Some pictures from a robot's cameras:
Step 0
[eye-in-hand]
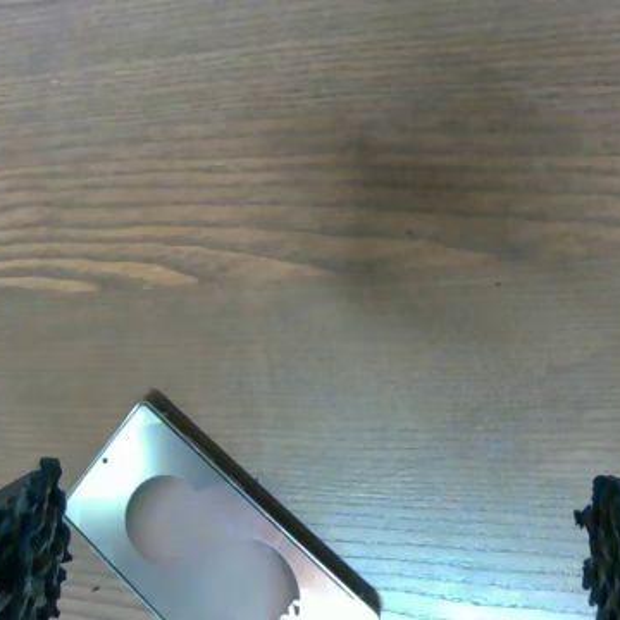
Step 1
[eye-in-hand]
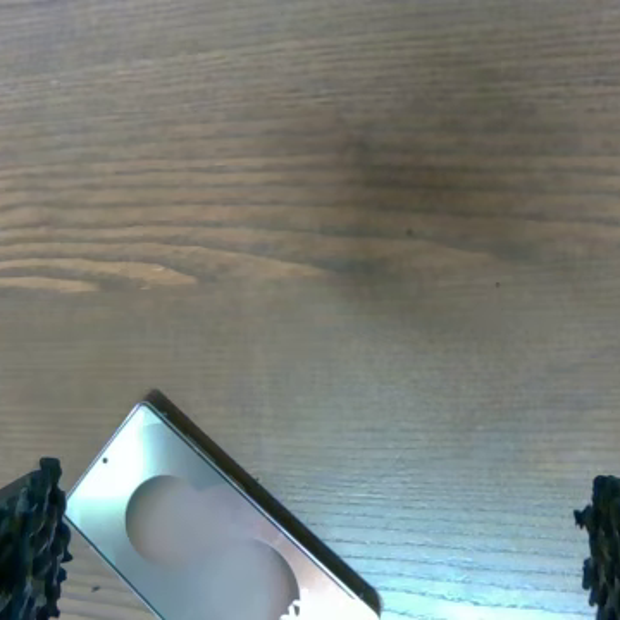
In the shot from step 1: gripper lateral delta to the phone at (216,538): 6.2 cm to the left
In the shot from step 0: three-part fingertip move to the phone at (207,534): 6.7 cm to the left; 15.3 cm down; 13.2 cm forward
